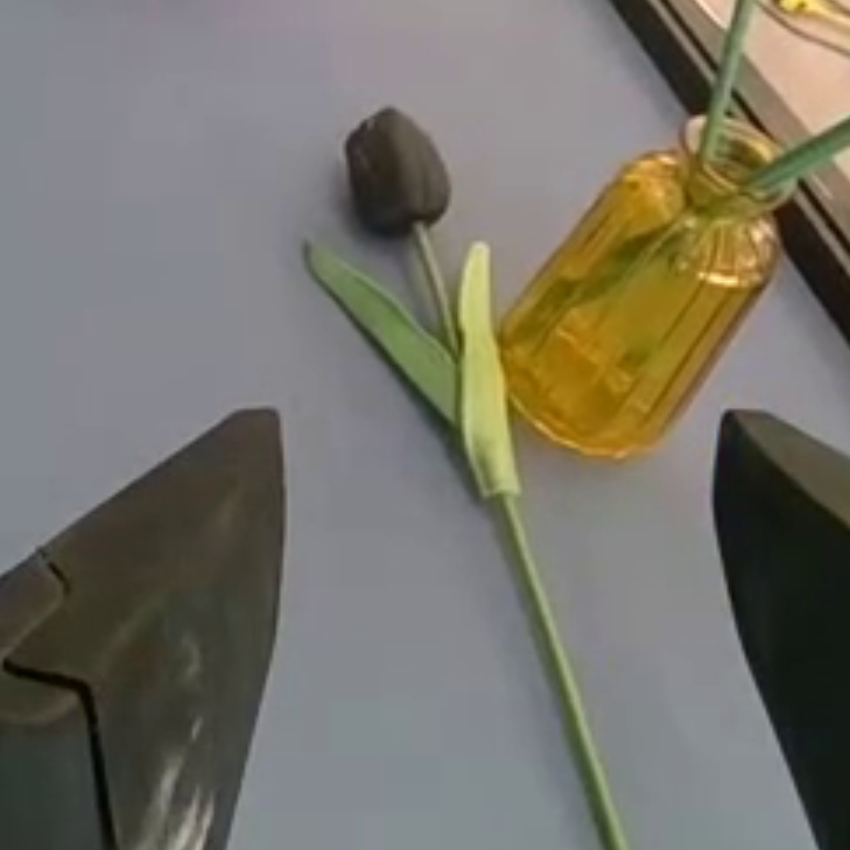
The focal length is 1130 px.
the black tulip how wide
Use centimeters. 3.4cm.
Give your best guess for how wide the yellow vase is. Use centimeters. 5.6cm.
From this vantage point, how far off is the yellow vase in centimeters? 34.1cm.
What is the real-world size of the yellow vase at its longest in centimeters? 11.8cm.
